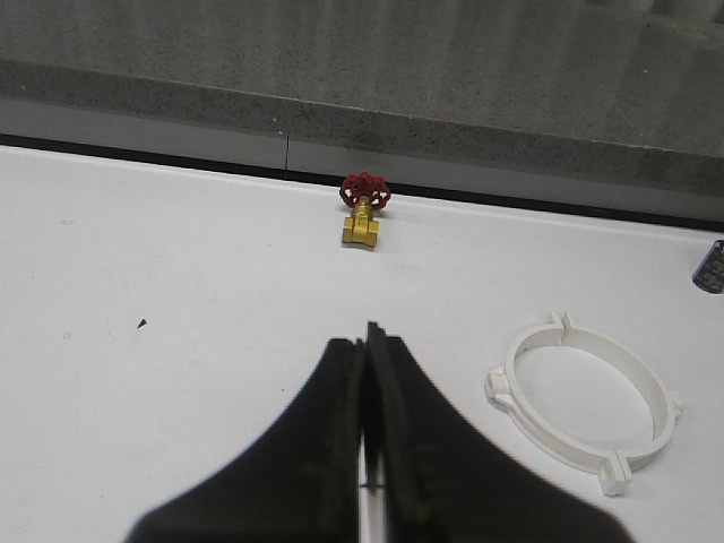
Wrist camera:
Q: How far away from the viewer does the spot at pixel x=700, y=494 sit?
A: About 37.4 centimeters
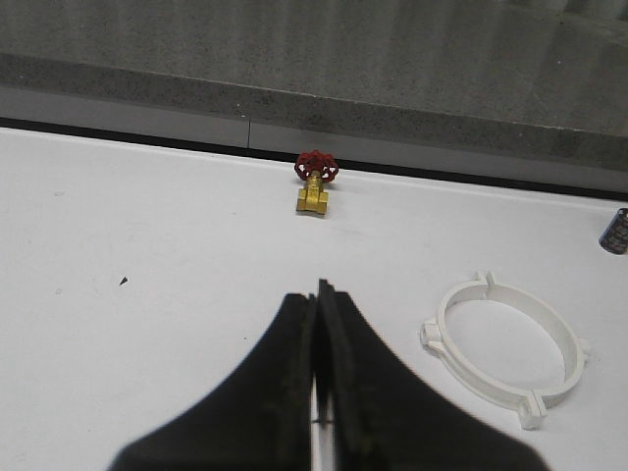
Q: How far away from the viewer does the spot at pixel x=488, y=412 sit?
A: About 37.7 centimeters
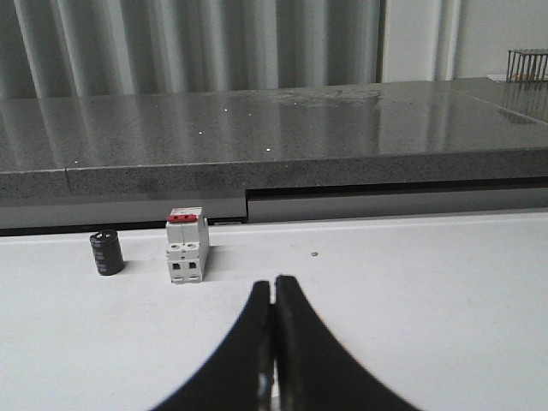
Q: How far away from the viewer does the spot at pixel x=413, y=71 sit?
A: About 109.8 centimeters
